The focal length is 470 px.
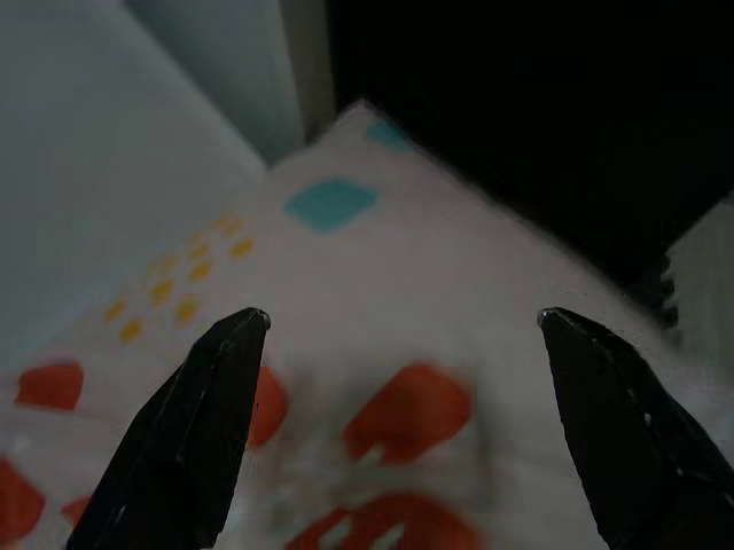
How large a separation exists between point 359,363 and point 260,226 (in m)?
0.120

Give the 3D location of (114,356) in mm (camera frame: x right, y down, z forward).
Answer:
(-140, 45, 254)

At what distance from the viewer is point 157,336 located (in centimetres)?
25.5

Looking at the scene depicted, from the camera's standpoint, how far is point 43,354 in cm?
26.9

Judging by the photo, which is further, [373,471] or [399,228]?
[399,228]

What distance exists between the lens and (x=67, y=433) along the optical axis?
23.0cm

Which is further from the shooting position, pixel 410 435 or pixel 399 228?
pixel 399 228

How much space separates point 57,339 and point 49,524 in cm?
10.7

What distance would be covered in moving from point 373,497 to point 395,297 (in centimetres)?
9.8

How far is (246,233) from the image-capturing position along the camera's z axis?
29.5 centimetres

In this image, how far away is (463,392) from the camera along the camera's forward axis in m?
0.220

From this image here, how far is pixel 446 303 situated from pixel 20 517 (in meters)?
0.223

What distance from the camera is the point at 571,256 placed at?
10.65 inches

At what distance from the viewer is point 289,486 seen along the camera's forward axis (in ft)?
0.676

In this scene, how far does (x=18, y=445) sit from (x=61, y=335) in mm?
68

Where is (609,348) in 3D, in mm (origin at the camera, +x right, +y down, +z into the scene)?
(44, 14, 87)

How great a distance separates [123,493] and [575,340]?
0.086 meters

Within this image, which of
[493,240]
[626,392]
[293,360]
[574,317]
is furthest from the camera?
[493,240]

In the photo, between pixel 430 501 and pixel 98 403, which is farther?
pixel 98 403

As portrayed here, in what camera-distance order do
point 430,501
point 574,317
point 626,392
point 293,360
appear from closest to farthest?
point 626,392, point 574,317, point 430,501, point 293,360

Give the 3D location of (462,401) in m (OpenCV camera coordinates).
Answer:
(0.043, 0.059, 0.217)

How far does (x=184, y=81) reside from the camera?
36.8 centimetres

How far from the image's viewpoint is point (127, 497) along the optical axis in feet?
0.205
